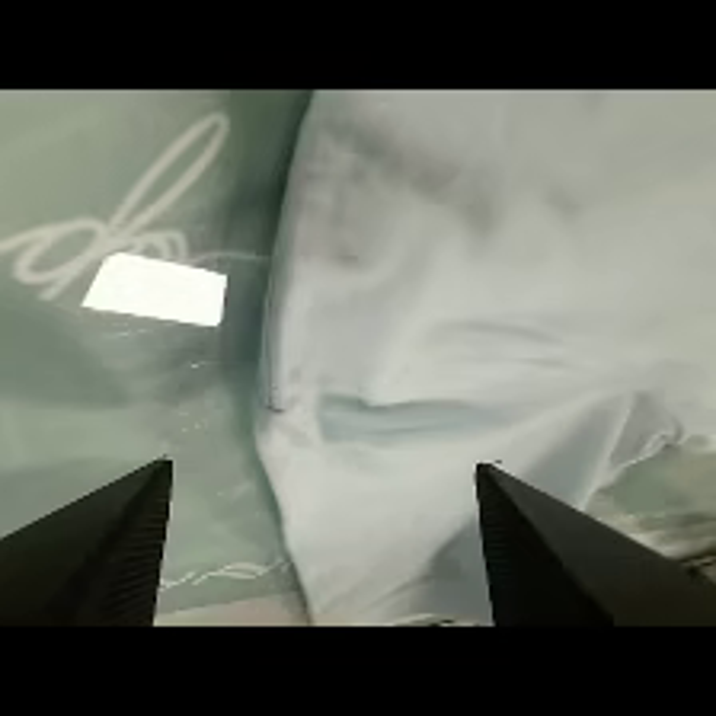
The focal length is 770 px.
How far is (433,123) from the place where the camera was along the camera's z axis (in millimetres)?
175

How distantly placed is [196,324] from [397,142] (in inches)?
2.55

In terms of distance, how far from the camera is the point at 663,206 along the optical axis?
0.785 feet

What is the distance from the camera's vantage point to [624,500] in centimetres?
42.5

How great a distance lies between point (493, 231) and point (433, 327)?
1.37 inches

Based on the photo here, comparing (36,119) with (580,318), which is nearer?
(36,119)

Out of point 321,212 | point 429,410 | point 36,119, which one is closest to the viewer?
point 36,119

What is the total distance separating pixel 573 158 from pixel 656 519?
0.34 meters

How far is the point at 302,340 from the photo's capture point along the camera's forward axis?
0.21m

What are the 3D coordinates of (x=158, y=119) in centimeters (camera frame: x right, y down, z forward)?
(-3.4, -4.8, 14.7)

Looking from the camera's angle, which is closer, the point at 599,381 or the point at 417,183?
the point at 417,183

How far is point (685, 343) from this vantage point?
31.9 cm

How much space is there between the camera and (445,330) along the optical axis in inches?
9.26

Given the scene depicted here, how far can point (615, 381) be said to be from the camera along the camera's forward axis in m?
0.32

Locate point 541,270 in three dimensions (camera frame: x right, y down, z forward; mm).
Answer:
(64, -31, 235)

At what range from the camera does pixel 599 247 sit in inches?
9.47

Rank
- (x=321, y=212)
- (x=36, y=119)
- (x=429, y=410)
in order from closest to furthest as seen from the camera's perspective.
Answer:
1. (x=36, y=119)
2. (x=321, y=212)
3. (x=429, y=410)

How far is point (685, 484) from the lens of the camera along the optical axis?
452 mm

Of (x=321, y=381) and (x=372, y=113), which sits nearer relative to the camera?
(x=372, y=113)

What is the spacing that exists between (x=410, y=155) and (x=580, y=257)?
8.6 centimetres

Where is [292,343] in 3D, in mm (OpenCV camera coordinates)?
(-11, -7, 208)

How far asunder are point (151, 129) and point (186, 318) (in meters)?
0.05

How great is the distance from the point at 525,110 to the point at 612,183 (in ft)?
0.16
